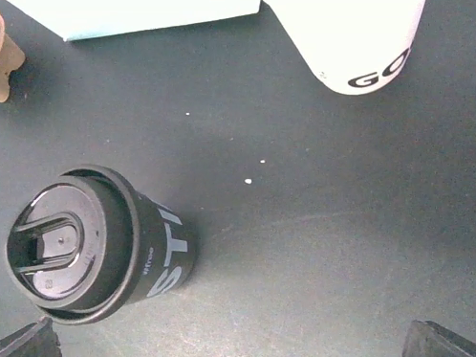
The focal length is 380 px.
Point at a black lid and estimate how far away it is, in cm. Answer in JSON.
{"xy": [68, 247], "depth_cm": 19.8}
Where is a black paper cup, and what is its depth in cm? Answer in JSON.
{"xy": [94, 248], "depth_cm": 18.7}
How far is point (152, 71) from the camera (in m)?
0.327
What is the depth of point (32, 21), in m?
0.409
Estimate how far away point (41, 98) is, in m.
0.383
